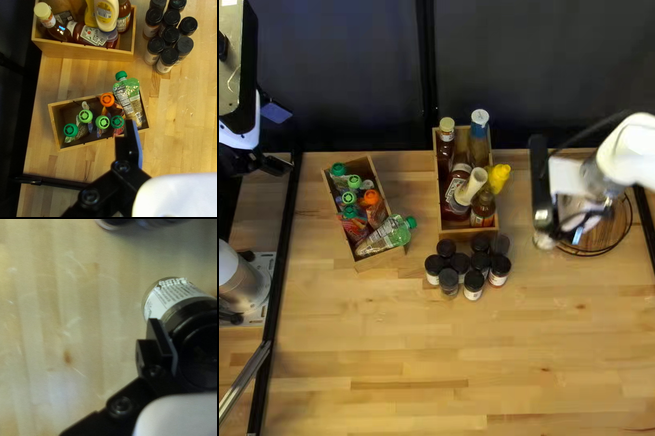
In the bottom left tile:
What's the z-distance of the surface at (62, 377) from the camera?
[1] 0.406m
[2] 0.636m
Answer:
1
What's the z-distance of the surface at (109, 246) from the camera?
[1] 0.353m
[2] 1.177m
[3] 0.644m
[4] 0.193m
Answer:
1
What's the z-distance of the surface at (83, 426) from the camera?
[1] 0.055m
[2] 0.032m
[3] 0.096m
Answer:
3
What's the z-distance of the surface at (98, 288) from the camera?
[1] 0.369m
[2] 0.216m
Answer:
1
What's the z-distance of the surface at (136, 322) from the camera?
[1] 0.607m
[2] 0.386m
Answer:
2
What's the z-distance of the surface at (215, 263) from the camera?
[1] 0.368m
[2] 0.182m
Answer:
1
